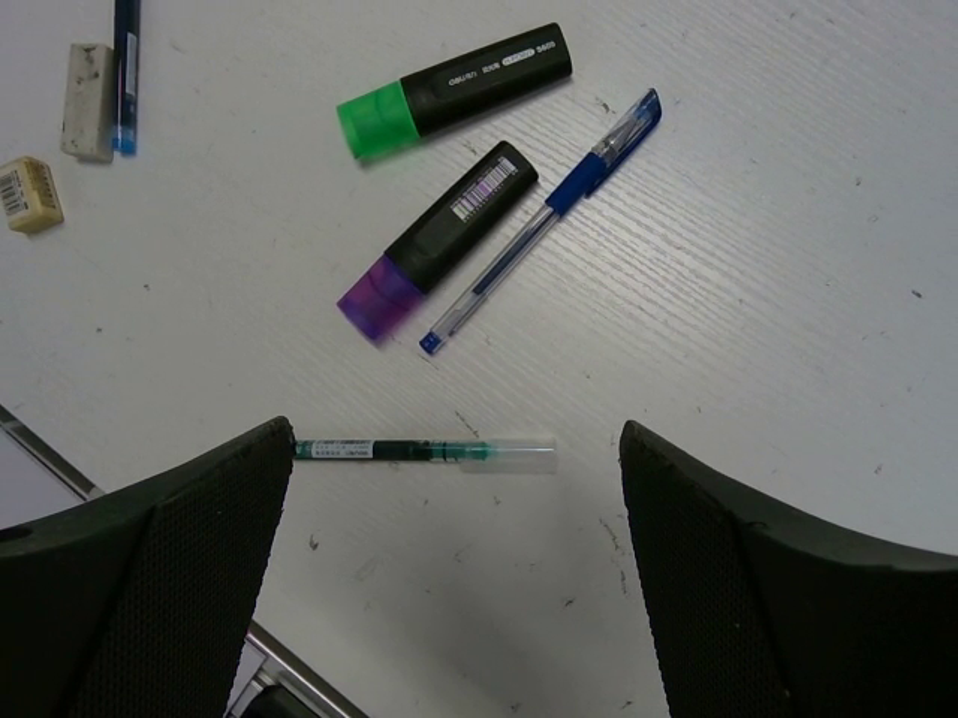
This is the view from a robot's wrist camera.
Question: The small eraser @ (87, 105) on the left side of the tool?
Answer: yes

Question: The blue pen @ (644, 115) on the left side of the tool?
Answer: no

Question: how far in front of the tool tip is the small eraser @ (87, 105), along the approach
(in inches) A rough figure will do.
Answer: roughly 8 inches

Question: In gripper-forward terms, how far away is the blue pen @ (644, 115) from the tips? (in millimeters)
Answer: roughly 159 millimeters

